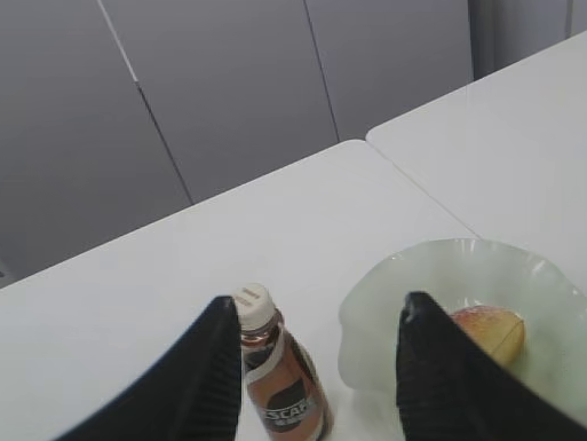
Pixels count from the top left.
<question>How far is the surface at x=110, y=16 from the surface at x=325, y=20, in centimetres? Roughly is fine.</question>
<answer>That's roughly 47 centimetres.</answer>
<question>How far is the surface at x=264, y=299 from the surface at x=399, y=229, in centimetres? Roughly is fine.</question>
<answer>That's roughly 31 centimetres.</answer>
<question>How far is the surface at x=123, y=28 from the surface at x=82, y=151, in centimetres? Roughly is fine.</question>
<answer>That's roughly 29 centimetres.</answer>
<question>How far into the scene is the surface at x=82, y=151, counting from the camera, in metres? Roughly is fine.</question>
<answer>Around 1.27 metres.</answer>
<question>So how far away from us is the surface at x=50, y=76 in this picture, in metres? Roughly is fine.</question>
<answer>Looks like 1.16 metres.</answer>
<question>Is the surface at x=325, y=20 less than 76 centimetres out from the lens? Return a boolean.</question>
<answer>False</answer>
